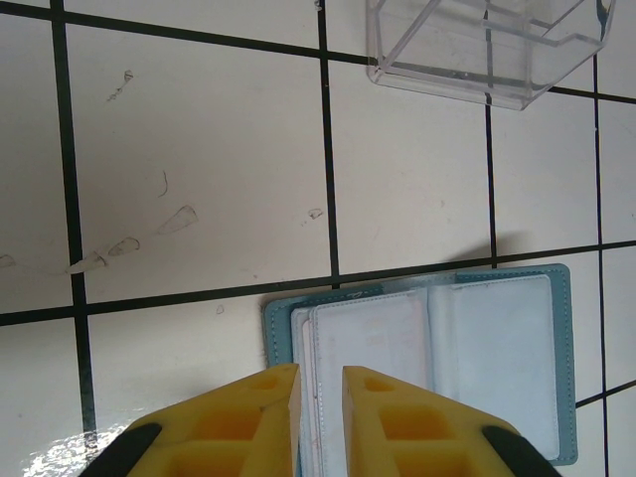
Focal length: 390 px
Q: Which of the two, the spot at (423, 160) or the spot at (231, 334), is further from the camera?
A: The spot at (423, 160)
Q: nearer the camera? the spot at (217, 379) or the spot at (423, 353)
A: The spot at (217, 379)
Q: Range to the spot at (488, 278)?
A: 0.194 m
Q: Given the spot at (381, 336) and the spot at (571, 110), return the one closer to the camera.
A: The spot at (381, 336)
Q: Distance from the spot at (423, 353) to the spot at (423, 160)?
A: 0.096 m
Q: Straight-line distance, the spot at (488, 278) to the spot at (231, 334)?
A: 0.127 m
